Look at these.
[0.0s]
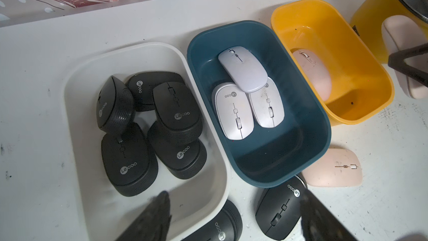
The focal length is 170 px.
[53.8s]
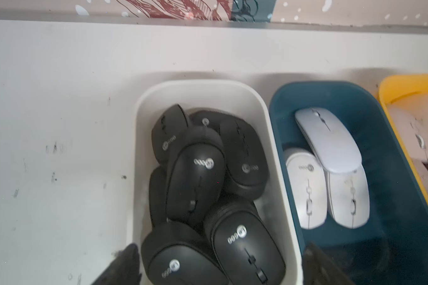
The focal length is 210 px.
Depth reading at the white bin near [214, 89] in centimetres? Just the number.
28.4
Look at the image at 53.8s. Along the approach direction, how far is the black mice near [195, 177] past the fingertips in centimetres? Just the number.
10.7
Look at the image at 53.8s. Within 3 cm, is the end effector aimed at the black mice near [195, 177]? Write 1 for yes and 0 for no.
0
